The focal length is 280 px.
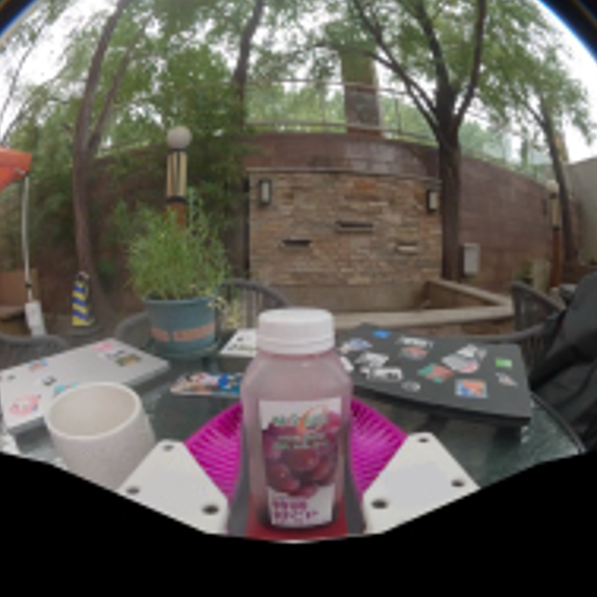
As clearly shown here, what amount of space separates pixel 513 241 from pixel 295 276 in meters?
3.80

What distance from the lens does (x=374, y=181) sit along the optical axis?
315.9 cm

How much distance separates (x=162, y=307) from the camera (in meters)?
0.45

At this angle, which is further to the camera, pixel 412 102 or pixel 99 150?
pixel 412 102

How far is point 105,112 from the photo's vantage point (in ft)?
7.05

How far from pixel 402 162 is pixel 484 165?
160.0cm

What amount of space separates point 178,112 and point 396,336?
3.27 metres

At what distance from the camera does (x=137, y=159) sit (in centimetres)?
244.2

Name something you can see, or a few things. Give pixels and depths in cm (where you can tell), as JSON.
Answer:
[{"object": "bottle", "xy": [298, 415]}, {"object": "brick wall", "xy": [336, 225], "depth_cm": 322.4}, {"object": "potted plant", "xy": [181, 270], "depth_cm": 47.5}, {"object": "white cup", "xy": [99, 428]}]

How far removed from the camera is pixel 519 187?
336.2 centimetres

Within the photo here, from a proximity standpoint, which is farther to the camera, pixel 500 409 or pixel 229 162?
pixel 229 162

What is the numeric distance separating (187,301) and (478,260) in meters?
4.30

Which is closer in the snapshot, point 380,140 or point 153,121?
point 153,121

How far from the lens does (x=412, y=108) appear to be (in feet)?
9.69

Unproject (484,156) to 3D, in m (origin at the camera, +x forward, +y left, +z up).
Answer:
(3.170, -2.987, 2.240)

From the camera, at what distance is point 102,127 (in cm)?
221.8

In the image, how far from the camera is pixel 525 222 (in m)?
3.52

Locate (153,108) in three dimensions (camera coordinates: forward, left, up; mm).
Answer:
(2296, 1701, 2210)
